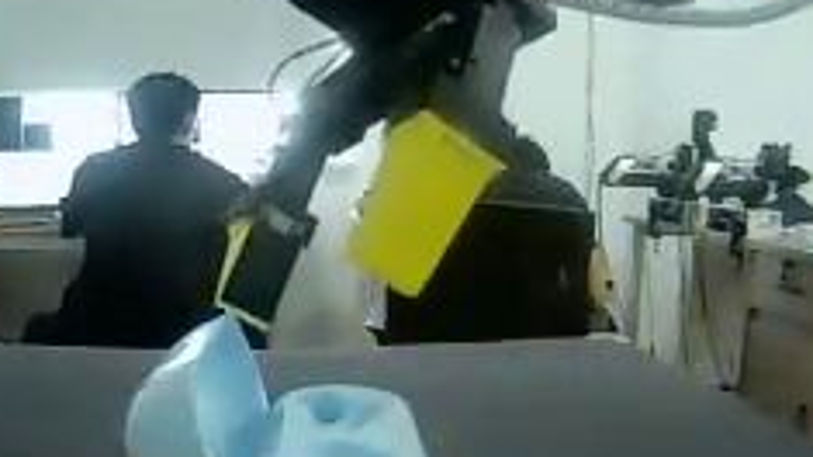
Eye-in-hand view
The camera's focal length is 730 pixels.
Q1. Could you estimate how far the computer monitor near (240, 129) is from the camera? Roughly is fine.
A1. approx. 98 in

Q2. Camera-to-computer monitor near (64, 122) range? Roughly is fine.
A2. approx. 98 in

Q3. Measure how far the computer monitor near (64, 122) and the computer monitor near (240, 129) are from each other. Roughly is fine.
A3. approx. 26 in

